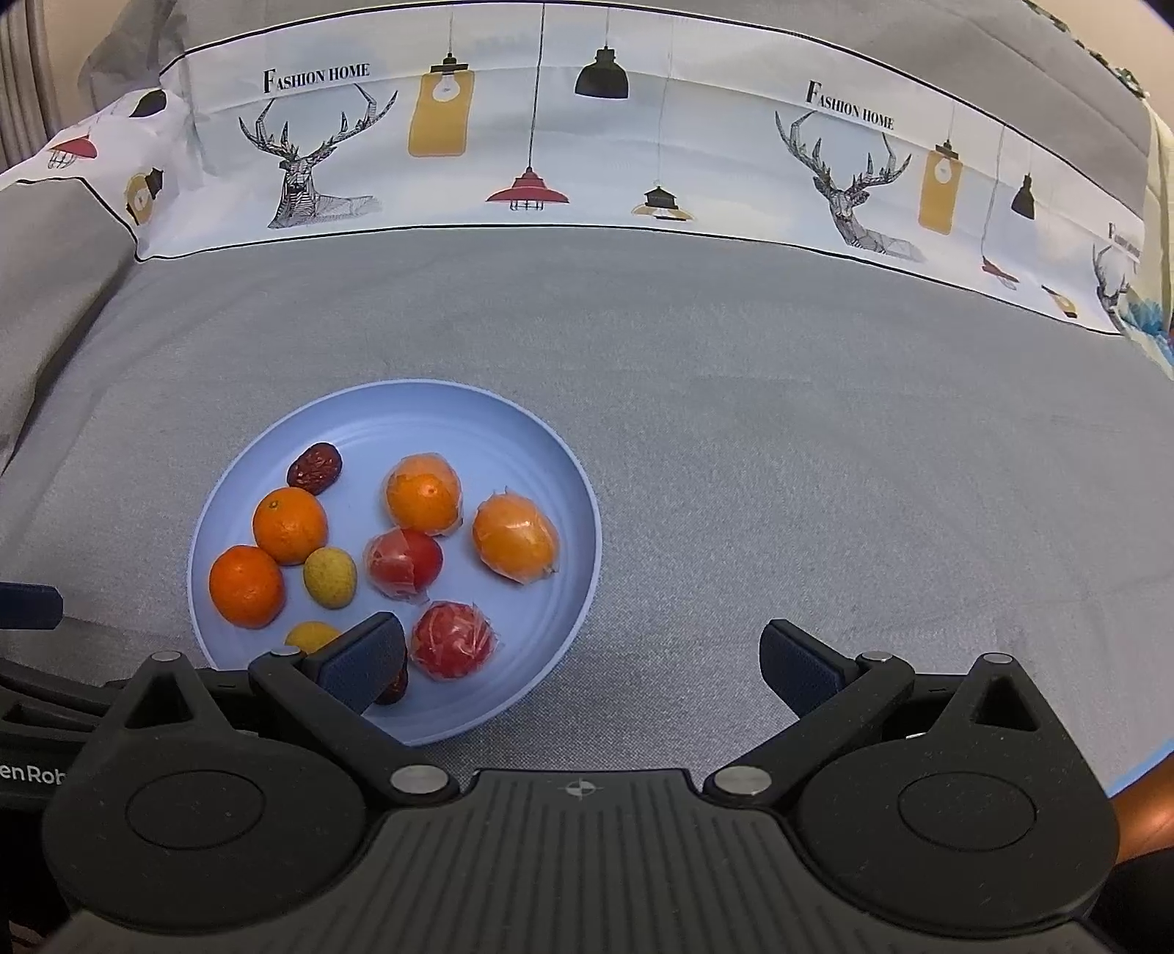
Q1. The light blue plate located at <495, 445> is fixed in place; which horizontal direction should the orange fruit located at <291, 518> be shifted to reach it?
A1. Right

Q2. Given a maximum jaw aperture of 8cm, is the plastic-wrapped red fruit located at <454, 641> narrow enough to be grasped between the jaws?
A2. Yes

Q3. In the displayed image, does the plastic-wrapped red fruit located at <454, 641> lie down or up relative to the light blue plate located at <495, 445>?
A3. Down

Q4. The location of the orange fruit located at <291, 518>: how do I move the plastic-wrapped red fruit located at <454, 641> there, using the camera's left/right, up/down and forward/back?
A4. Left by 8.6cm, up by 4.7cm, forward by 2.3cm

